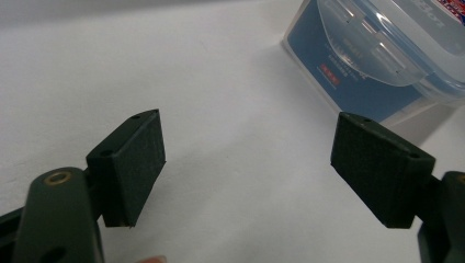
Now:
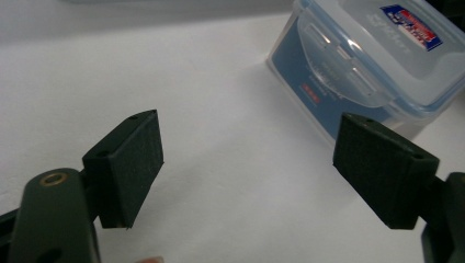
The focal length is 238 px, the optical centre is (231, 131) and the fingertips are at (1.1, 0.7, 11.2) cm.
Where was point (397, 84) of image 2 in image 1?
[431, 59]
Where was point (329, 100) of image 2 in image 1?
[350, 81]
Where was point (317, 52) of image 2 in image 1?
[339, 27]
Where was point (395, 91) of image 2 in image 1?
[428, 67]
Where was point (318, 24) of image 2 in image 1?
out of view
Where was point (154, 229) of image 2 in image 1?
[158, 227]
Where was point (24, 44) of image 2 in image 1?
[27, 27]
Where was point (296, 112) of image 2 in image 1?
[313, 96]
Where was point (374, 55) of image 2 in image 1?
[404, 29]
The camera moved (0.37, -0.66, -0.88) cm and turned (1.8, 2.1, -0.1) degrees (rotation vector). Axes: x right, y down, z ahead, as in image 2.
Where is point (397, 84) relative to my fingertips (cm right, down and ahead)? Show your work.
Same point in image 1: (431, 59)
Lens distortion: small
Corrected for the turn = (431, 59) rotated by (-1.8, -2.1, 0.1) degrees = (415, 69)
Shift in x = 415 − 397 = 18 px
Pixels from centre = 415 − 231 = 184 px
Depth = (focal length × move right − pixels from centre × move ahead) / shift = (238 × 0.37 − 184 × (-0.88)) / 18 = (88.06 − (-161.92)) / 18 = 249.98 / 18 = 13.9 cm
Right of the camera = (x − centre x) × depth / focal length = (397 − 231) × 13.9 / 238 = 9.7 cm
Down from the camera = (y − centre y) × depth / focal length = (84 − 131) × 13.9 / 238 = -2.7 cm
Offset = (right, down, depth) − fingertips = (9.7, -2.7, 13.9) − (1.1, 0.7, 11.2) = (8.6, -3.4, 2.7) cm
Between the fingers? no
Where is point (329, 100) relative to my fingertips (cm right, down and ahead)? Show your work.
Same point in image 1: (350, 81)
Lens distortion: small
Corrected for the turn = (350, 81) rotated by (-1.8, -2.1, 0.1) degrees = (339, 90)
Shift in x = 339 − 329 = 10 px
Pixels from centre = 339 − 231 = 108 px
Depth = (focal length × move right − pixels from centre × move ahead) / shift = (238 × 0.37 − 108 × (-0.88)) / 10 = (88.06 − (-95.04)) / 10 = 183.1 / 10 = 18.3 cm
Right of the camera = (x − centre x) × depth / focal length = (329 − 231) × 18.3 / 238 = 7.5 cm
Down from the camera = (y − centre y) × depth / focal length = (100 − 131) × 18.3 / 238 = -2.4 cm
Offset = (right, down, depth) − fingertips = (7.5, -2.4, 18.3) − (1.1, 0.7, 11.2) = (6.4, -3.1, 7.1) cm
Between the fingers? no
